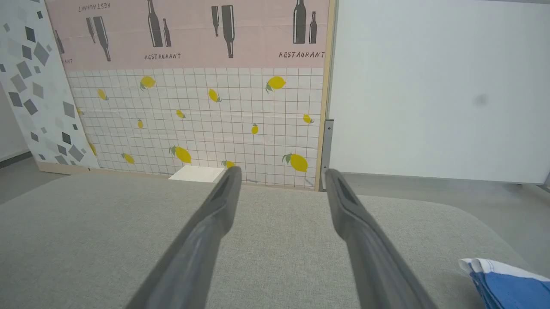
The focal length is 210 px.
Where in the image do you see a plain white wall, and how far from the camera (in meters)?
(438, 85), 0.907 meters

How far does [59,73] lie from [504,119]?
83.96 inches

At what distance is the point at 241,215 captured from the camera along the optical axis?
0.401 meters

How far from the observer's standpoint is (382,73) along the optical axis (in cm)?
92.9

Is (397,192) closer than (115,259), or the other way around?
(115,259)

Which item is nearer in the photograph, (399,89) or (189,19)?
(189,19)

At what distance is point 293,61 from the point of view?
0.822m

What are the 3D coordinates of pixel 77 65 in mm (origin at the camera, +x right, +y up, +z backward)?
(-961, 431, -990)

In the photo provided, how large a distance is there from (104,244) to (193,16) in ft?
2.770

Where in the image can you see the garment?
(507, 283)

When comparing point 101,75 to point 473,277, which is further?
point 101,75

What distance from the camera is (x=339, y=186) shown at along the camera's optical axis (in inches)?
3.82

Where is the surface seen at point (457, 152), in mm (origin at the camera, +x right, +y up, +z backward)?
(880, 8, -1003)

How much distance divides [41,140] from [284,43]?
158.9cm

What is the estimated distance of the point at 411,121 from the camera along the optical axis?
0.988 m

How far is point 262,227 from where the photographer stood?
1.218 feet

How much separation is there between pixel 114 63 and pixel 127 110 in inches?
8.74

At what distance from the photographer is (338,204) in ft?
0.290

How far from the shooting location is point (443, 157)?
3.362 feet
